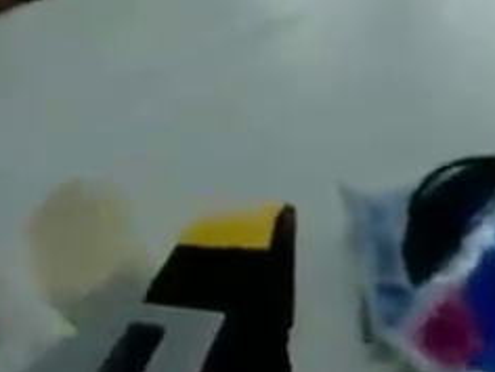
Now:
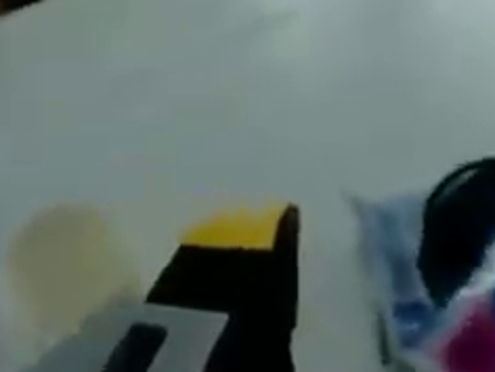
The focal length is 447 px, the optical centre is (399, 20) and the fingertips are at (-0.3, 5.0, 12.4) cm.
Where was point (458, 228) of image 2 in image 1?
[441, 221]
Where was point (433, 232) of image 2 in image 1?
[416, 224]
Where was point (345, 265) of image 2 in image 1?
[333, 254]
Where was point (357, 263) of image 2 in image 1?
[346, 252]
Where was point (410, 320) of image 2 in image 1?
[391, 303]
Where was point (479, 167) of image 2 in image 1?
[466, 164]
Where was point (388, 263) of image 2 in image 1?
[376, 252]
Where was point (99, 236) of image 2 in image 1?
[115, 211]
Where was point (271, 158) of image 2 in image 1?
[274, 154]
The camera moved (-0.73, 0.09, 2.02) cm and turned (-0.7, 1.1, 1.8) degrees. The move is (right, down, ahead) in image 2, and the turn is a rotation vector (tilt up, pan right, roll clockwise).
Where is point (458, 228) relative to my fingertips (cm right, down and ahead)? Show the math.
Match in image 1: (441, 221)
Lens distortion: noticeable, but triangulation still works here
Without the rotation = (441, 221) rotated by (0.7, -1.1, -1.8) degrees = (438, 213)
Parallax in x = 438 − 458 = -20 px
Pixels from centre = 438 − 399 = 39 px
Depth = (focal length × move right − pixels from centre × move ahead) / parallax = (447 × (-0.73) − 39 × 2.02) / (-20) = (-326.31 − 78.78) / (-20) = -405.09 / (-20) = 20.3 cm
Right of the camera ≈ 2.9 cm
Down from the camera ≈ 10.3 cm
Offset = (right, down, depth) − fingertips = (2.9, 10.3, 20.3) − (-0.3, 5.0, 12.4) = (3.2, 5.3, 7.9) cm
If I closed now, would that point be between the fingertips? no
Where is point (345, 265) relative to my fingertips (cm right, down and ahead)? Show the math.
Match in image 1: (333, 254)
Lens distortion: too large to triangulate
Depth by eye ≈ 21.1 cm
Right of the camera ≈ -2.9 cm
Down from the camera ≈ 13.0 cm
Offset = (right, down, depth) − fingertips = (-2.9, 13.0, 21.1) − (-0.3, 5.0, 12.4) = (-2.6, 8.0, 8.7) cm
If I closed now, would that point be between the fingertips? no
